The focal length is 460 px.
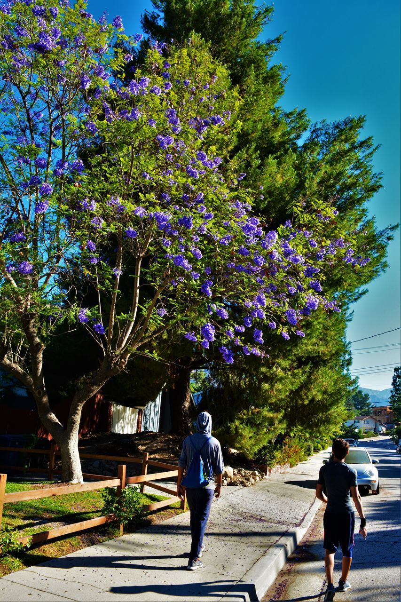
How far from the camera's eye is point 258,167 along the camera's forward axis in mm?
13727

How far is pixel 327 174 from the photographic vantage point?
1430 cm

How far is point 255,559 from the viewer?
578cm

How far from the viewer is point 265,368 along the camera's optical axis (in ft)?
42.0

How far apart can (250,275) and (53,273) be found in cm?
367

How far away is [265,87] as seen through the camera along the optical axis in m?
14.5

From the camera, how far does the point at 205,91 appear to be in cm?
998

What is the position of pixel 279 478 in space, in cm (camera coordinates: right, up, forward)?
(268, -601, 1550)

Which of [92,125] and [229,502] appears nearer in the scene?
[92,125]

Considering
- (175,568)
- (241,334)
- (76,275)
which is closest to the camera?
(175,568)

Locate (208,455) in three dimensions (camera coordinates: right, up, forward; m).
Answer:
(0.10, -1.89, 5.59)

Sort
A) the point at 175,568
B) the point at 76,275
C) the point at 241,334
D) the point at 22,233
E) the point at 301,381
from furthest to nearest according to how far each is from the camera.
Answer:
the point at 301,381, the point at 241,334, the point at 76,275, the point at 22,233, the point at 175,568

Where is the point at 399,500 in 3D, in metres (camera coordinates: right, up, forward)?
(5.64, -5.64, 12.93)

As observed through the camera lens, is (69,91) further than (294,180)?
No

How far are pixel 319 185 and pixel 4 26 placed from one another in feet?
31.4

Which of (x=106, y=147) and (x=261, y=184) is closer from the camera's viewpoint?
(x=106, y=147)

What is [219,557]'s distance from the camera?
228 inches

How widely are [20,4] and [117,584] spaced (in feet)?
28.4

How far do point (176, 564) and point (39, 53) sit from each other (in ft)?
26.6

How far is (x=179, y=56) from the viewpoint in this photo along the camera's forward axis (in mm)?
10547

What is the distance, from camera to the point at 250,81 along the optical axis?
14.2 meters

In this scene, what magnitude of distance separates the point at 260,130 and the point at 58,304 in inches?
336

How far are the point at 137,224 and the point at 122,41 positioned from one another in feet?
12.1
